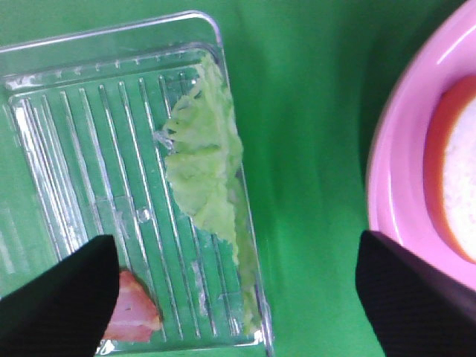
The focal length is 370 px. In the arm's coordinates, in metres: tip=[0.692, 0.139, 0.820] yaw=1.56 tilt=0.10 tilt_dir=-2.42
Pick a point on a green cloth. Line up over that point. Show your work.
Green cloth: at (316, 66)
Where the gripper would land: (243, 176)
Error right in the image: about 0.034 m
Error up in the image: about 0.059 m
Image right, in the arm's axes = (cos(yaw), sin(yaw)) = (cos(1.56), sin(1.56)) = (0.011, 1.000)
Image up, in the arm's axes = (-sin(yaw), cos(yaw)) = (-1.000, 0.011)
Move = error right * image right + error up * image up = 0.034 * (0.011, 1.000) + 0.059 * (-1.000, 0.011) = (-0.059, 0.035) m
Target = tip + move = (0.692, 0.139) + (-0.059, 0.035) = (0.633, 0.174) m
Distance to move = sqrt((-0.059)^2 + 0.035^2) = 0.069 m
Already lined up (within 0.02 m)? 0.069 >= 0.02, so no
